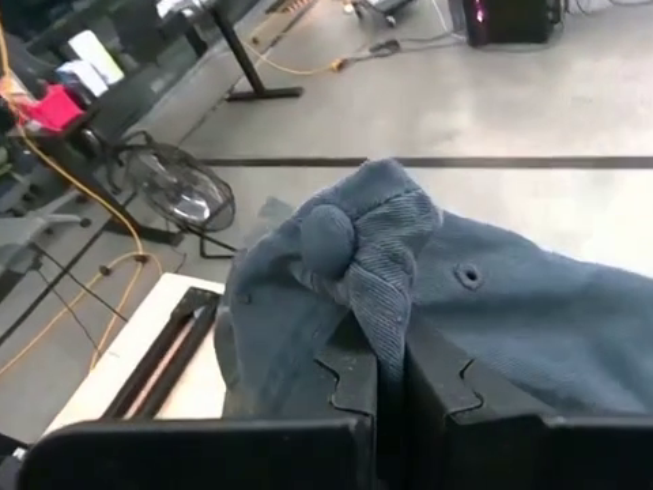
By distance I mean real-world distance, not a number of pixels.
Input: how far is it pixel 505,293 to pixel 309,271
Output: Approximately 0.05 m
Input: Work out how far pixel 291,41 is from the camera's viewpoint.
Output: Approximately 3.80 m
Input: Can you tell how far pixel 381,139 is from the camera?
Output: Approximately 2.32 m
